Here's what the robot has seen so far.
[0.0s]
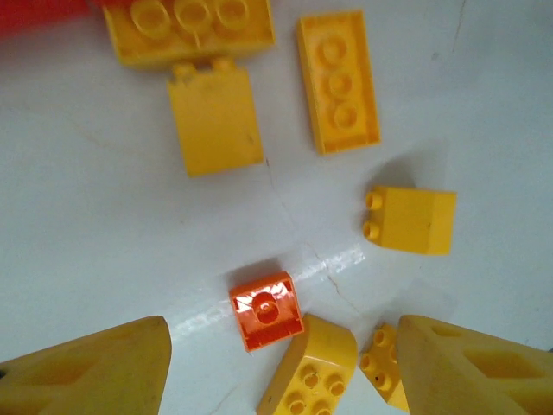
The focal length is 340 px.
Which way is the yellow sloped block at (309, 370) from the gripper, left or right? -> right
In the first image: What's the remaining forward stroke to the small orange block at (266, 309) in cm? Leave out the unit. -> 6.4
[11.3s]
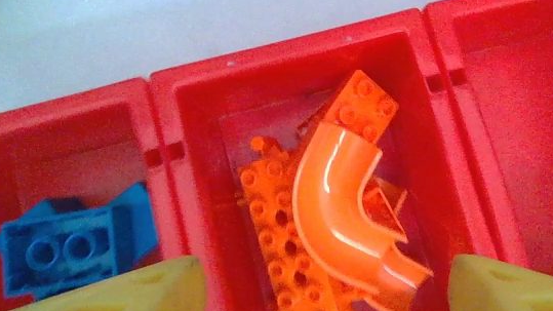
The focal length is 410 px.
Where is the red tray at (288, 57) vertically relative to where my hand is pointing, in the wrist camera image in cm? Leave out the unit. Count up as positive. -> 2.5
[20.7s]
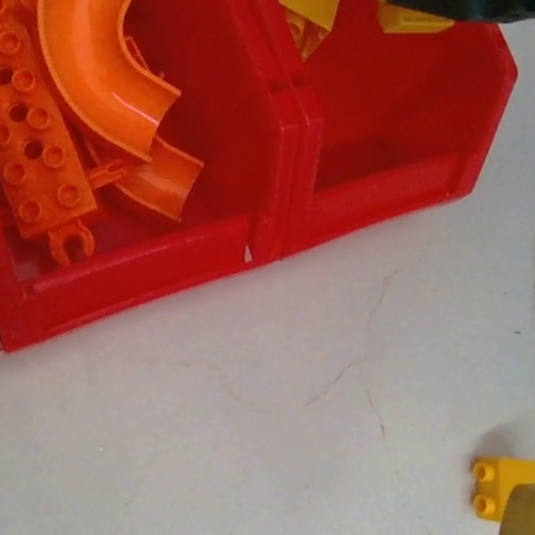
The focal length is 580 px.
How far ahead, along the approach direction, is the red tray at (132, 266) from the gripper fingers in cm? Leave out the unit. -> 12.5
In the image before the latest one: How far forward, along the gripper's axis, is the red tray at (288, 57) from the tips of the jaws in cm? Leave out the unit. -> 9.6
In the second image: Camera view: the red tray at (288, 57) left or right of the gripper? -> left
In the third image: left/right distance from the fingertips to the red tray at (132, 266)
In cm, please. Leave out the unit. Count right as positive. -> -2.8
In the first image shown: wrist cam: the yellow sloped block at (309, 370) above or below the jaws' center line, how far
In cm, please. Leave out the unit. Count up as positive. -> -7.6
